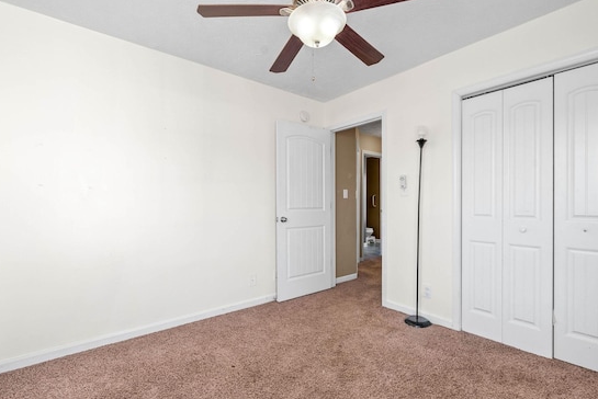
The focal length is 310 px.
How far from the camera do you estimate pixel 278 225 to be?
11.6ft

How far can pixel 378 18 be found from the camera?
2.30 meters

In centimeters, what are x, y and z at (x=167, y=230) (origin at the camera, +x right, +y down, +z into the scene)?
(-123, 29, 284)

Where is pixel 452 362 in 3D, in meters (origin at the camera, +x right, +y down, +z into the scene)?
(1.10, 1.17, 2.17)

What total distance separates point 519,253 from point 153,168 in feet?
10.4

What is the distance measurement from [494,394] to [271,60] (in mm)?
3094

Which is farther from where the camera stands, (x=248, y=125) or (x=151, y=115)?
(x=248, y=125)

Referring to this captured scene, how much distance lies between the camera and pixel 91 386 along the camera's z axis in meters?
1.92

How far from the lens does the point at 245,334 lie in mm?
2654

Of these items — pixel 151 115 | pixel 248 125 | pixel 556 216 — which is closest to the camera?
pixel 556 216

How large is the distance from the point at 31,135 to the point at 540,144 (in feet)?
12.3

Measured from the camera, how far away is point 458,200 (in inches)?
108

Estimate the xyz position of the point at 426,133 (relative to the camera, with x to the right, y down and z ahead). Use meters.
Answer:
(1.22, -0.63, 2.95)

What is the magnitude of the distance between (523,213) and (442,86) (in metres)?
1.33

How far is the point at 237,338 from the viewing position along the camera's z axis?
102 inches

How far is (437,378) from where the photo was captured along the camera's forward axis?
1.97 m

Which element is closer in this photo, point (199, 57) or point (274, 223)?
point (199, 57)

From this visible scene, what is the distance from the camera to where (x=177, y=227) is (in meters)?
2.90

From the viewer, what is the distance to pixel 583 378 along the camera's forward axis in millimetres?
1949

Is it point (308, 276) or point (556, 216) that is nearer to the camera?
point (556, 216)

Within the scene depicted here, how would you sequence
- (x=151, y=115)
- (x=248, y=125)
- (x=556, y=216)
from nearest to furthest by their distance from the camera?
1. (x=556, y=216)
2. (x=151, y=115)
3. (x=248, y=125)

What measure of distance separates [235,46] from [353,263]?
323cm

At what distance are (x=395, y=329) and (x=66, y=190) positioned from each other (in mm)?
2966
